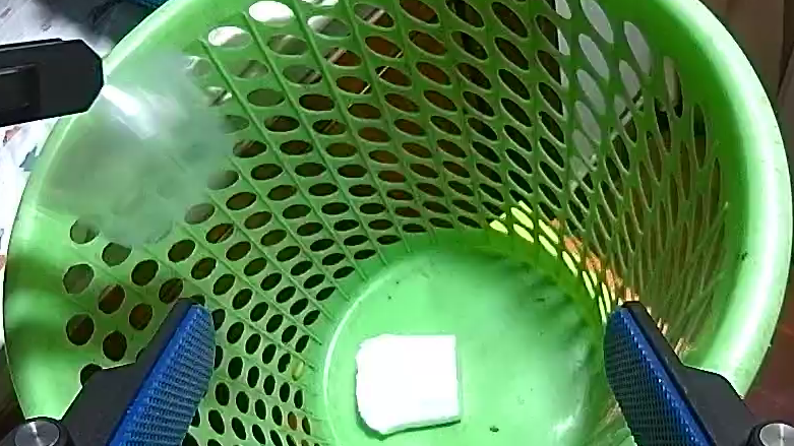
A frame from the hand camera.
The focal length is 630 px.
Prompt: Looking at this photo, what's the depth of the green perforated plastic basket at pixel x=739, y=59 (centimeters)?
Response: 18.0cm or so.

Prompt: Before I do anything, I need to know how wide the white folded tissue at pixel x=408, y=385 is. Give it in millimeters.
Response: I'd say 65mm.

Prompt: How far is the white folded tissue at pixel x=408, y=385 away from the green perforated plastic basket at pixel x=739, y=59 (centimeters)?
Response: Somewhere around 28.0cm.

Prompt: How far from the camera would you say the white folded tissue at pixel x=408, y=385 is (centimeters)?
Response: Close to 36.9cm.

